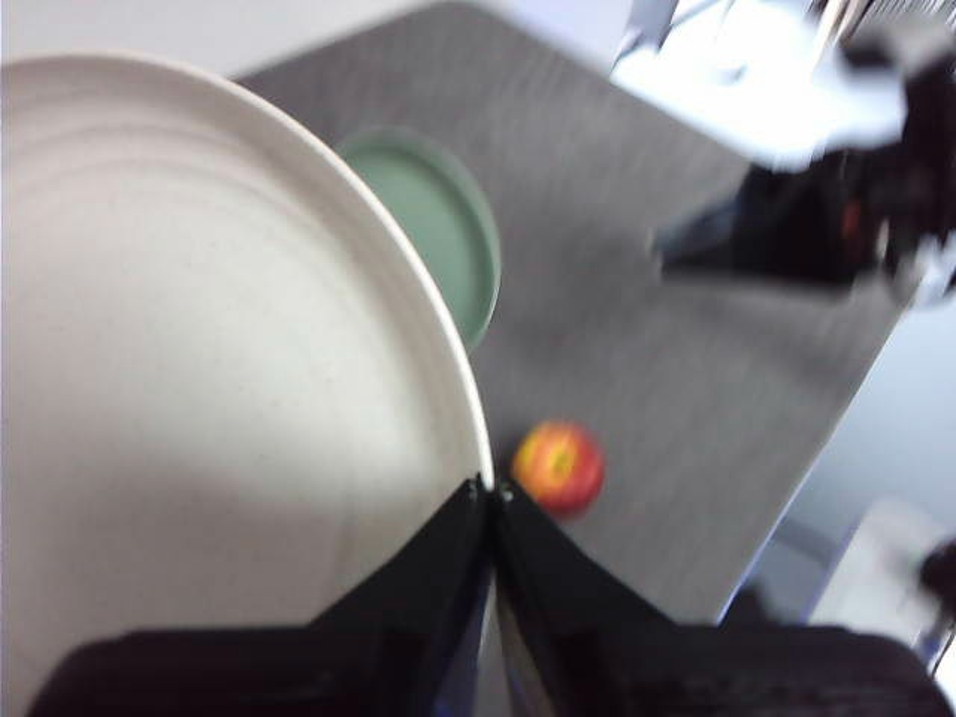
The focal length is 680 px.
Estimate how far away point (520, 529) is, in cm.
10.5
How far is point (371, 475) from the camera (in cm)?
15.7
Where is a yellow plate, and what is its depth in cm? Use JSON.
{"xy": [194, 374], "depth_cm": 16.4}
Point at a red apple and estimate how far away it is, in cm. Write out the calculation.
Position in the image: (559, 466)
Edge pixels: (528, 433), (593, 499)
Size in pixels = √((593 - 528)² + (499 - 433)²) = 93 px
Actual size ≈ 6.7 cm
Depth = focal length · actual size / size in pixels = 680 · 6.7 / 93 = 49.0 cm
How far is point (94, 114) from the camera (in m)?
0.153
